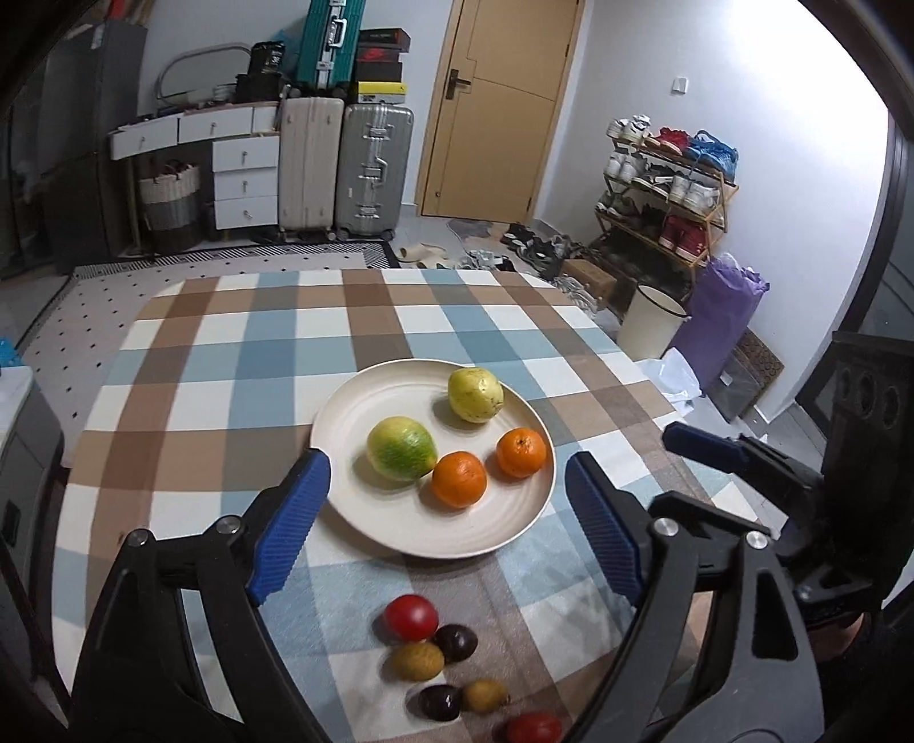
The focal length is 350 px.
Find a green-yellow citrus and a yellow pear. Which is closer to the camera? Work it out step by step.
Green-yellow citrus: pixel (401, 447), depth ≈ 23.5 cm
Yellow pear: pixel (476, 387), depth ≈ 29.7 cm
Compare the depths: 23.5 < 29.7
Answer: green-yellow citrus
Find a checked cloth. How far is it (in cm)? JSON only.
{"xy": [320, 320], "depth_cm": 41.3}
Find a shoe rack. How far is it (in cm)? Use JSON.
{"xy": [669, 195], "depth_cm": 118.5}
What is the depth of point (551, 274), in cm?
170.0
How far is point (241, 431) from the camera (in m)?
0.27
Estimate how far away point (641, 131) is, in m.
1.25
